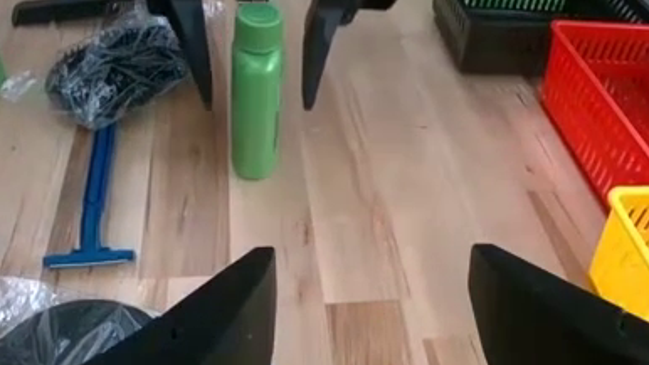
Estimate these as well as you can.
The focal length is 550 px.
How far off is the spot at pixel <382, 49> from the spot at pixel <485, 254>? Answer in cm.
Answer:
33.7
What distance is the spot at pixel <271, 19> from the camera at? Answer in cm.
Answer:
24.8
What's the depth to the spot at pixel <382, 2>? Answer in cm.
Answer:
35.7
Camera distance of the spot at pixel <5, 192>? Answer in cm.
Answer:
28.3
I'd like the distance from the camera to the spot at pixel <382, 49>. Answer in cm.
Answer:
41.6
